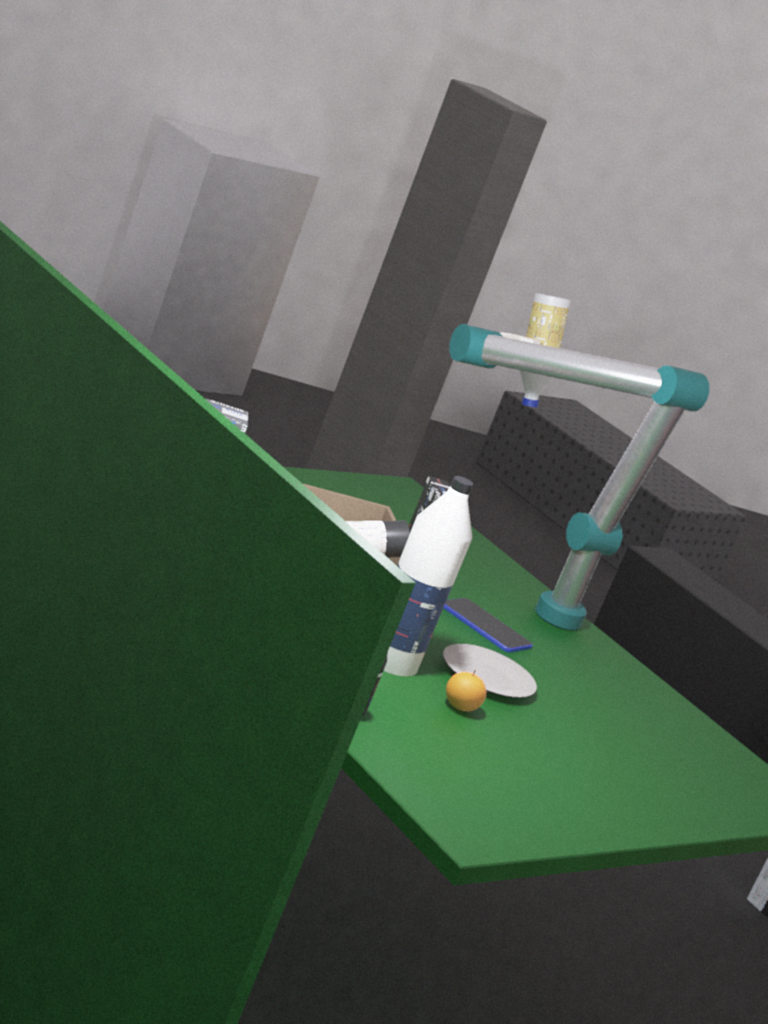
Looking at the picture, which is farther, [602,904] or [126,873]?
[602,904]

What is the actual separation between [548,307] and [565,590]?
21.02 inches

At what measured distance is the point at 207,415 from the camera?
88.47 inches

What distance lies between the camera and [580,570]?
10.346 ft

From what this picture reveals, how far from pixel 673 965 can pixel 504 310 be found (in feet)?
10.438

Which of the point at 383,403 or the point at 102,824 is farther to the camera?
the point at 383,403

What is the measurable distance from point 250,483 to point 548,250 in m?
4.267

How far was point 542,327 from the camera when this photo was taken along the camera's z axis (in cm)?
333.8

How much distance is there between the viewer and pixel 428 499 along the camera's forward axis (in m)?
3.110

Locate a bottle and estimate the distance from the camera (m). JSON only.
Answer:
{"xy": [546, 333], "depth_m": 3.339}

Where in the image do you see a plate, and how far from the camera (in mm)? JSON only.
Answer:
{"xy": [491, 669], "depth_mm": 2894}

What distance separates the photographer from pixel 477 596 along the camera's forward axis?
317.4 cm

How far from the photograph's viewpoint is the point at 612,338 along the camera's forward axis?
21.236 feet

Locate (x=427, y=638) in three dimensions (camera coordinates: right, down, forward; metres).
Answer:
(0.065, 0.190, 2.752)

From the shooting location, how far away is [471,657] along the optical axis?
290.0 centimetres

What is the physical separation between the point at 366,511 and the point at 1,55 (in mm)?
3079

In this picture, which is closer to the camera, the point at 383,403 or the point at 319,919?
the point at 319,919

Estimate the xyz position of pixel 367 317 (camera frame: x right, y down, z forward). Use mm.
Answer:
(-43, -511, 4809)

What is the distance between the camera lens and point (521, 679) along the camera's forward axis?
2883 millimetres
